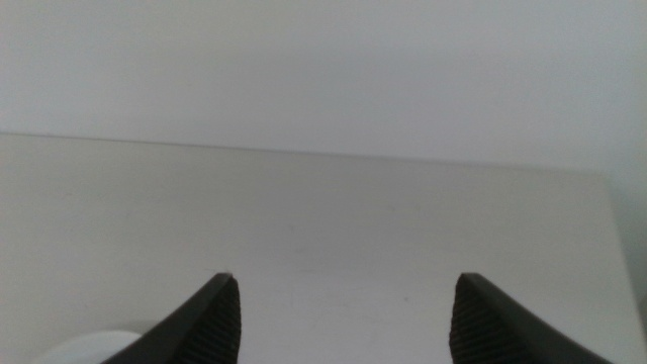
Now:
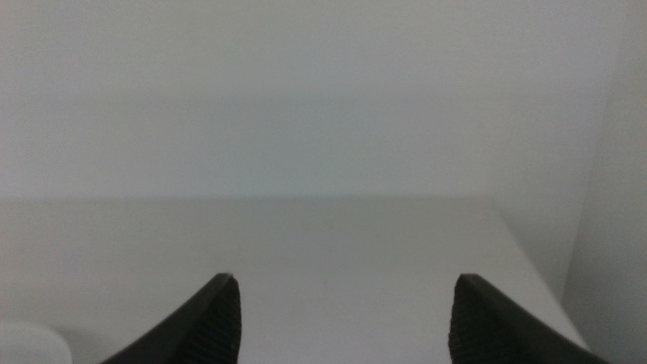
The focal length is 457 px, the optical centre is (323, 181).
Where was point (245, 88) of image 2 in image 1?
[337, 69]
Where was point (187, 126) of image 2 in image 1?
[277, 101]
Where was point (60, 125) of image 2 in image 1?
[156, 92]
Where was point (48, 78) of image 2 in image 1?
[139, 49]
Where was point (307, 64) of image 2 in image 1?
[409, 48]
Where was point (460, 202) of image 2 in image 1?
[565, 203]
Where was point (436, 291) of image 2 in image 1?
hidden
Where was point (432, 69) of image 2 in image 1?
[560, 60]
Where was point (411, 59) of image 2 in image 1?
[536, 48]
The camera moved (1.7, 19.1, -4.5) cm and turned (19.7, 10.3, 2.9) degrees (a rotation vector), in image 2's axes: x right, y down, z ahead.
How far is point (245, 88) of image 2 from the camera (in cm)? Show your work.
Same point in image 1: (337, 69)
Lens distortion: small
Corrected for the turn = (337, 69) rotated by (-19.7, -10.3, -2.9) degrees = (253, 230)
Shift in y = 230 − 88 = 142 px
Pixels from centre = 230 − 181 = 49 px
Depth = (focal length × move down − pixels from centre × move ahead) / shift = (457 × 19.1 − 49 × (-4.5)) / 142 = (8728.7 − (-220.5)) / 142 = 8949.2 / 142 = 63.0 cm
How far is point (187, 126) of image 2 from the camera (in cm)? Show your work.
Same point in image 1: (277, 101)
Lens distortion: small
Corrected for the turn = (277, 101) rotated by (-19.7, -10.3, -2.9) degrees = (191, 265)
Shift in y = 265 − 126 = 139 px
Pixels from centre = 265 − 181 = 84 px
Depth = (focal length × move down − pixels from centre × move ahead) / shift = (457 × 19.1 − 84 × (-4.5)) / 139 = (8728.7 − (-378)) / 139 = 9106.7 / 139 = 65.5 cm
